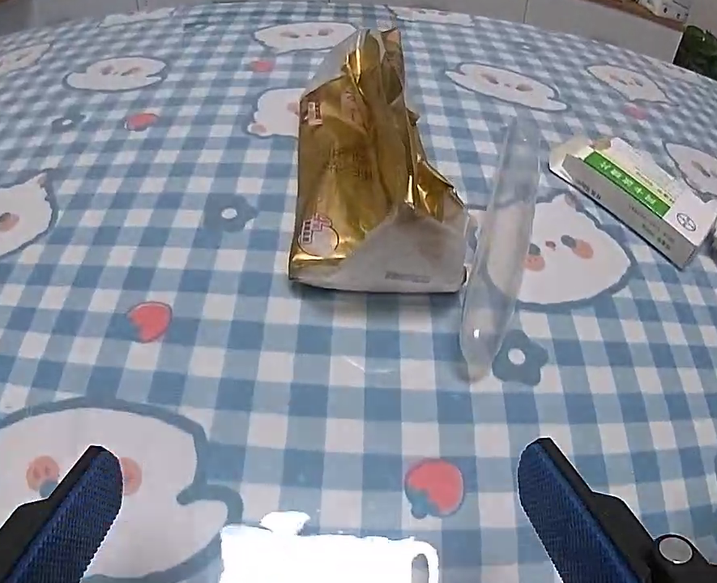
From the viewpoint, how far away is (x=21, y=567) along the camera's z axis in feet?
0.189

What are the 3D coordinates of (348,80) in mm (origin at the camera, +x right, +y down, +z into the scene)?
(-4, -129, 286)

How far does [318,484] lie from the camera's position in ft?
0.572

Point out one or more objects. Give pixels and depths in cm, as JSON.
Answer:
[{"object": "gold bag", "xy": [364, 181], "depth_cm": 26.2}]

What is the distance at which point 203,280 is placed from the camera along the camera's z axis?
232 millimetres

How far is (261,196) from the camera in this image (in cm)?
27.4

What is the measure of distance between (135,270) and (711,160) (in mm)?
476

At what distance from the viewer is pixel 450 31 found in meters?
0.471

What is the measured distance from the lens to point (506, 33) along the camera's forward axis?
1.599 ft

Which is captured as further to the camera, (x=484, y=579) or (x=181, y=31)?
(x=181, y=31)

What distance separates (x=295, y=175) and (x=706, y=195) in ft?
1.063

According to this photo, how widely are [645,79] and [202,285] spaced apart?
52.9 cm

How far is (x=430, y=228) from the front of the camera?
0.626 feet

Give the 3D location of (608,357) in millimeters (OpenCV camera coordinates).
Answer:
(123, 31, 221)

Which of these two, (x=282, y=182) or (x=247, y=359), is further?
(x=282, y=182)

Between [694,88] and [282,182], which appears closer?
[282,182]

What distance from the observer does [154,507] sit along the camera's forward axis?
16.1 cm

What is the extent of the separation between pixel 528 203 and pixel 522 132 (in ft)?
0.278
